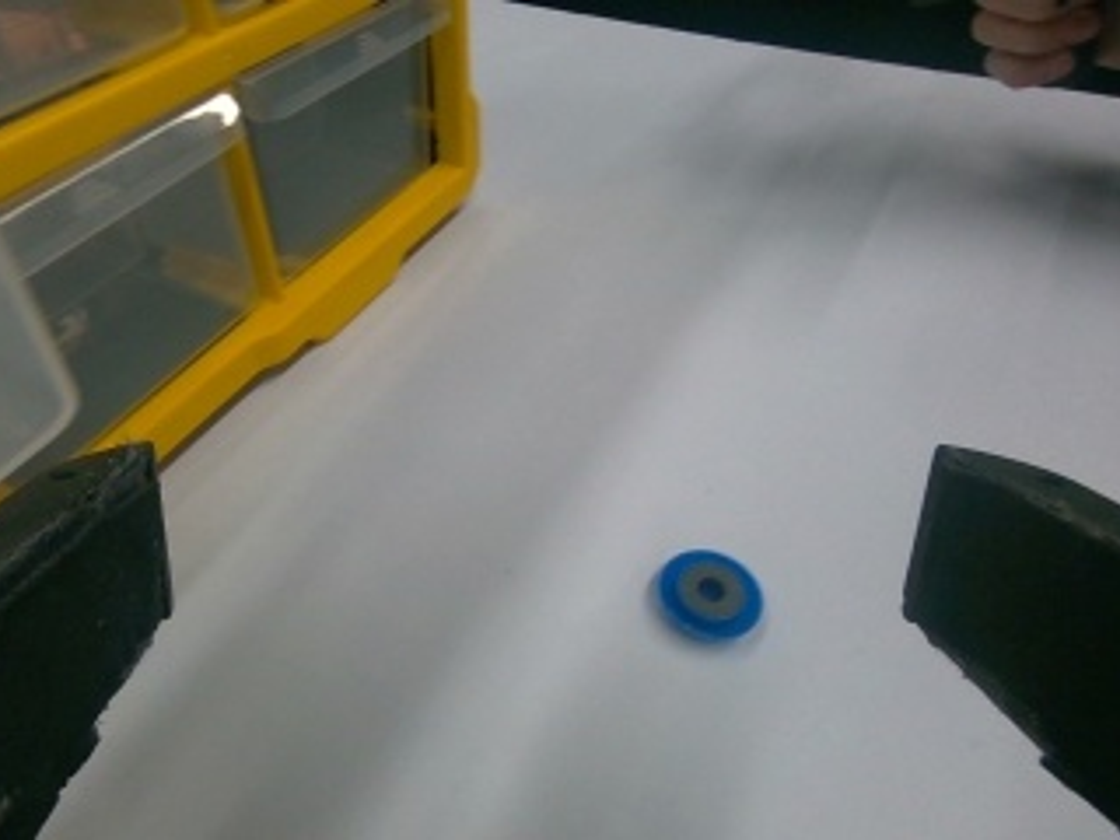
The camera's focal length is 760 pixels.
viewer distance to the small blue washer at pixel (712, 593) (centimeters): 21.9
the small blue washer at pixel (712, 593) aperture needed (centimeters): 2.9
